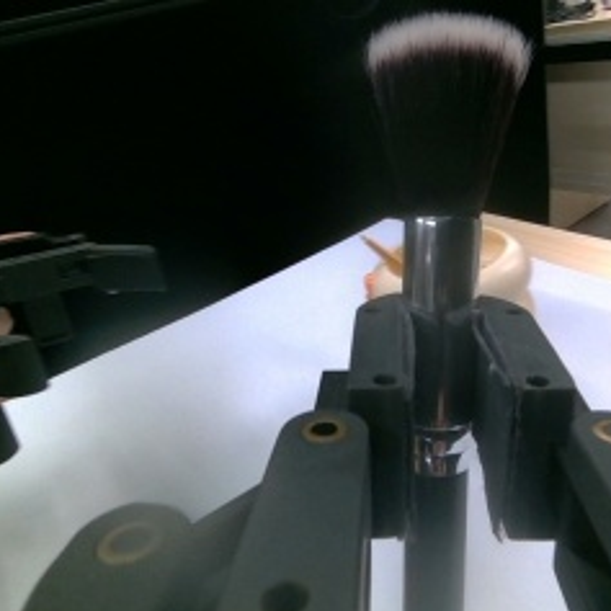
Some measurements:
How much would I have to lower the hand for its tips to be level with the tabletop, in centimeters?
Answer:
18.6
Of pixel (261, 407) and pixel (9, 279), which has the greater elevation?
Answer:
pixel (9, 279)
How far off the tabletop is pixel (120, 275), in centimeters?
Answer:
15.1
